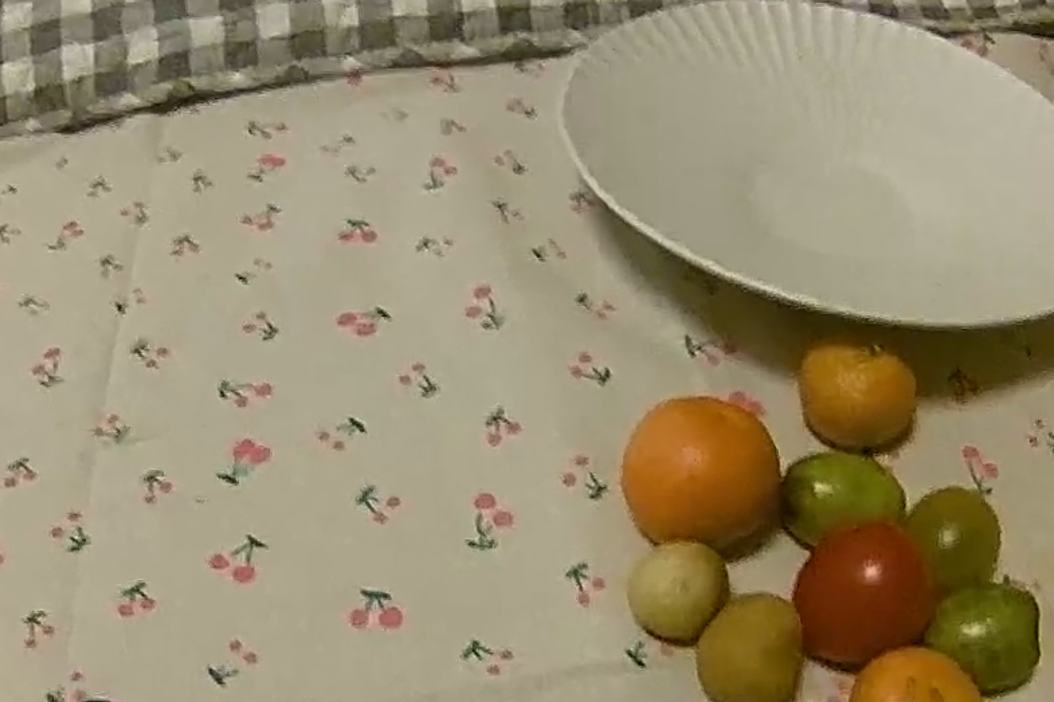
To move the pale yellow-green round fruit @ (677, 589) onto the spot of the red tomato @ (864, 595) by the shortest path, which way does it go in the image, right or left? right
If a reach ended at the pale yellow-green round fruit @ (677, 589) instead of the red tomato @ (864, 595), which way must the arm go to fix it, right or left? right
